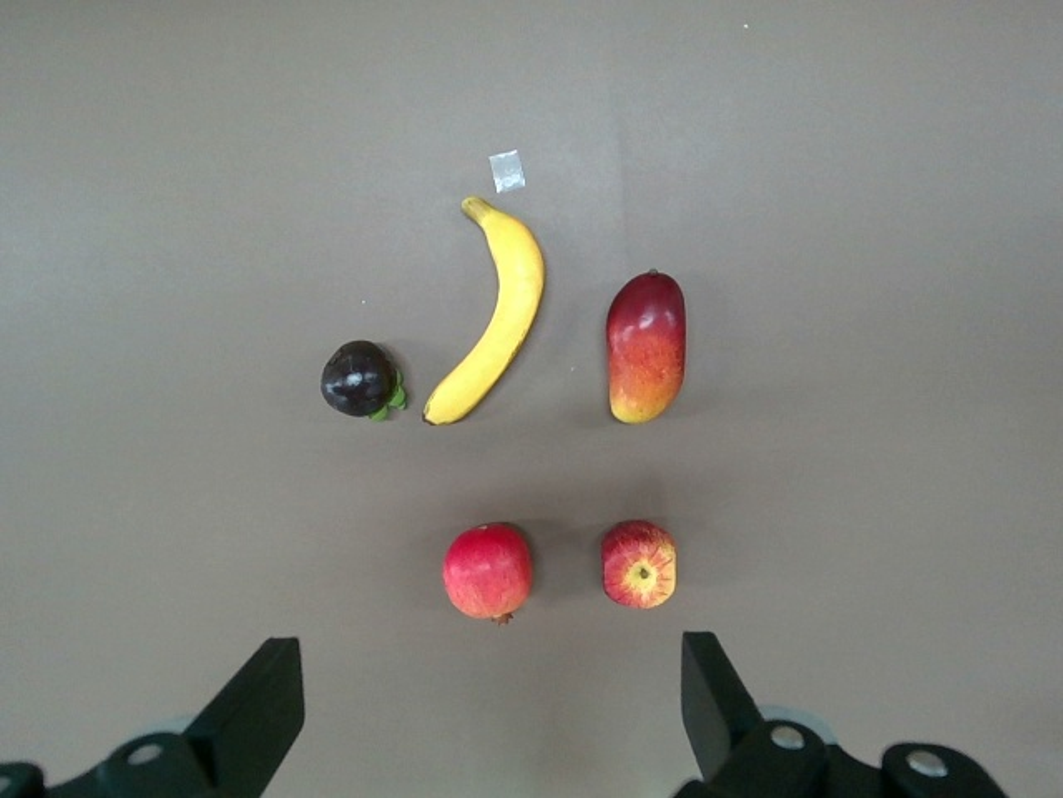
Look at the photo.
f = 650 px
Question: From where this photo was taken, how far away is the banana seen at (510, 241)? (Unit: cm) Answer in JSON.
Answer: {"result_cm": 51.2}

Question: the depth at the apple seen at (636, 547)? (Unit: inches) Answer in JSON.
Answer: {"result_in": 20.8}

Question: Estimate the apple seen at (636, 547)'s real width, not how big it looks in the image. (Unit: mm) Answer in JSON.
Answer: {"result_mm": 58}

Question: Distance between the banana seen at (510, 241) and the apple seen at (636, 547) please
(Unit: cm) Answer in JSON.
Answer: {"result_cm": 26.8}

